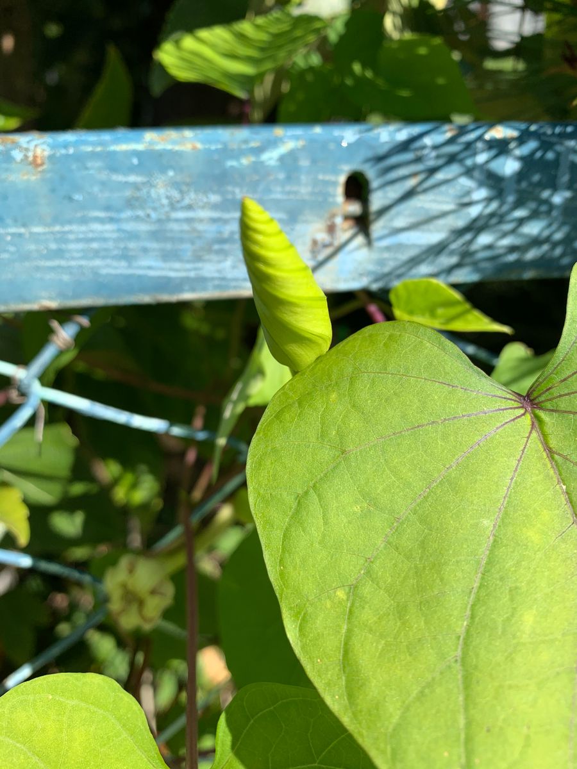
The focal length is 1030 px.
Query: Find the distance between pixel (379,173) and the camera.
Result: 353 mm.
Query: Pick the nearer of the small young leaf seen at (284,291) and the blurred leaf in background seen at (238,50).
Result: The small young leaf.
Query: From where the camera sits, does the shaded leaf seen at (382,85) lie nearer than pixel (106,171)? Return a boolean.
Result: False
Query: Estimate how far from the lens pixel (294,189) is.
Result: 346 mm.
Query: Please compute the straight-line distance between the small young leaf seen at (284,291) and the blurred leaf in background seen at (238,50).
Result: 148 mm.
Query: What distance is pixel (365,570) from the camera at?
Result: 274 mm.
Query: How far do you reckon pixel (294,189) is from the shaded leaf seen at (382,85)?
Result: 83 mm.
